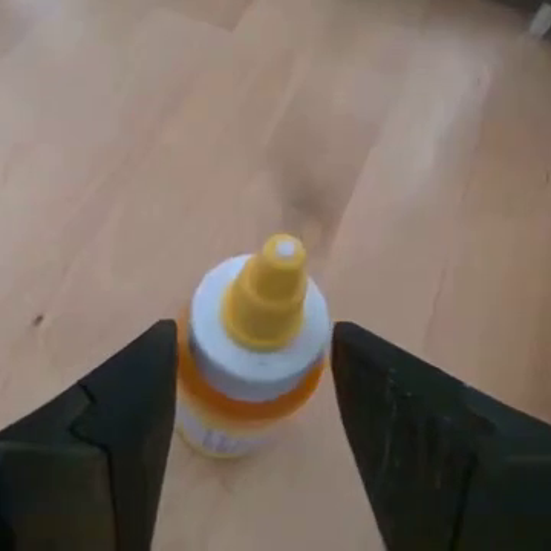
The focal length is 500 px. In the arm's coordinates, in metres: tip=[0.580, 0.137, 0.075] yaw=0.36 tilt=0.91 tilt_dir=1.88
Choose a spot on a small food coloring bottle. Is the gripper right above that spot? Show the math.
Small food coloring bottle: at (251, 360)
Going straight down, the gripper lands at: (254, 358)
Gap right in the image ≈ -0.002 m
Gap up in the image ≈ -0.003 m
Image right, in the arm's axes = (cos(yaw), sin(yaw)) = (cos(0.36), sin(0.36)) = (0.936, 0.352)
Image up, in the arm's axes = (-sin(yaw), cos(yaw)) = (-0.352, 0.936)
Move = gap right × image right + gap up × image up = -0.002 × (0.936, 0.352) + (-0.003) × (-0.352, 0.936) = (-0.001, -0.004) m
Goal = tip + move = (0.580, 0.137) + (-0.001, -0.004) = (0.579, 0.133) m
Length of the move = √((-0.001)² + (-0.004)²) = 0.004 m
Lined up (within 0.02 m)? 0.004 < 0.02, so yes
